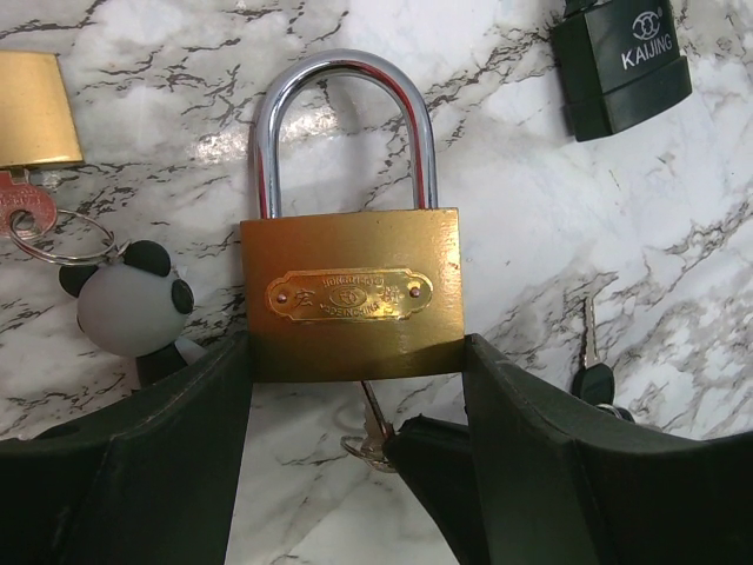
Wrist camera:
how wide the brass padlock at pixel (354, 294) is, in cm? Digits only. 6.1
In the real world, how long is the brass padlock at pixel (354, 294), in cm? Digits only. 10.1
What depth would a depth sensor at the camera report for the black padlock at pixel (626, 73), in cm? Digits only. 17.9
